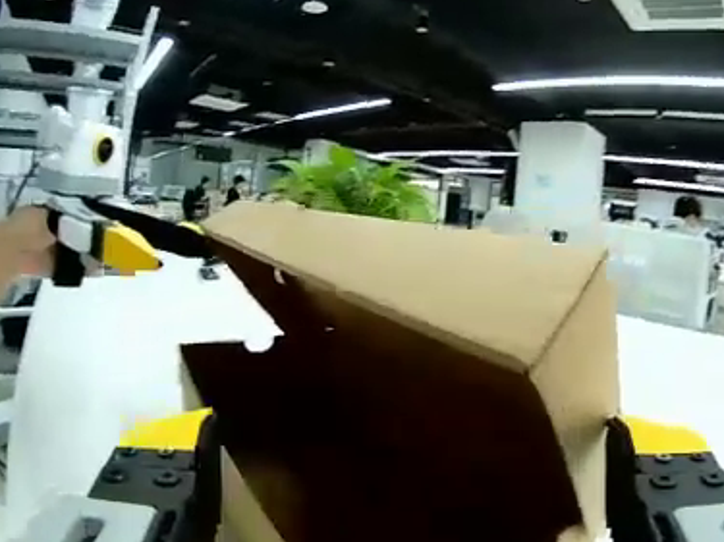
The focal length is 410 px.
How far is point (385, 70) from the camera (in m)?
4.21
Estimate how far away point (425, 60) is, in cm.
397.2
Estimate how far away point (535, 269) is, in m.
0.10
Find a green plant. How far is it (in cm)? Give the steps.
Position in the image: (348, 182)
Edge pixels: (288, 172), (422, 190)
Apparent size = √((422 − 288)² + (190 − 172)²) = 135 px
Actual size ≈ 30.1 cm
Distance = focal length × actual size ÷ apparent size = 410 × 30.1 ÷ 135 = 91.4 cm
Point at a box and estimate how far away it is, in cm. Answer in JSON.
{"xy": [416, 465], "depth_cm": 29.5}
